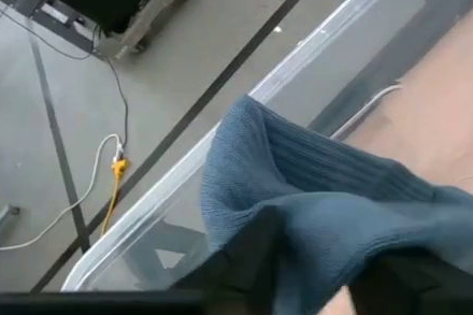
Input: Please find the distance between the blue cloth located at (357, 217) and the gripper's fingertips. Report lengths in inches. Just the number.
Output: 1.1
